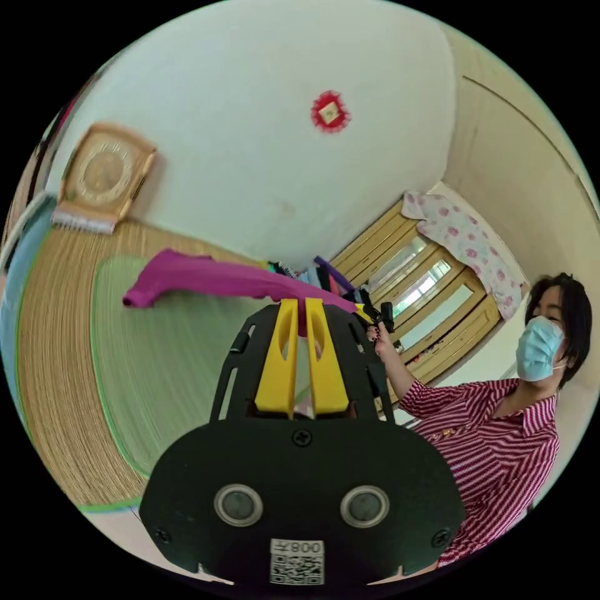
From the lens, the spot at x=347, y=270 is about 2359mm away.
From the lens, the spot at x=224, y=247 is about 1283mm away.
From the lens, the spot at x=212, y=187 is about 832mm away.
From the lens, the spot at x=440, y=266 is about 1840mm away.
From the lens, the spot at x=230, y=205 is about 1015mm away.
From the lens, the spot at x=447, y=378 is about 1673mm away.
